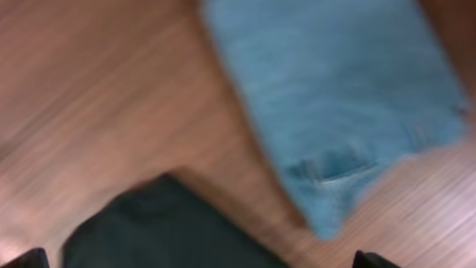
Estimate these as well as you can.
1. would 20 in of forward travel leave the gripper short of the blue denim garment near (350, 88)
No.
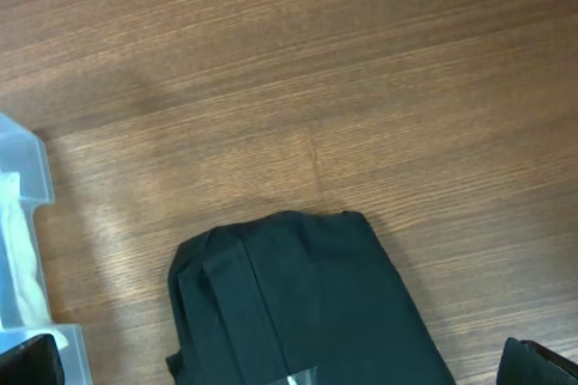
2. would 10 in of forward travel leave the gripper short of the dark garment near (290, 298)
No.
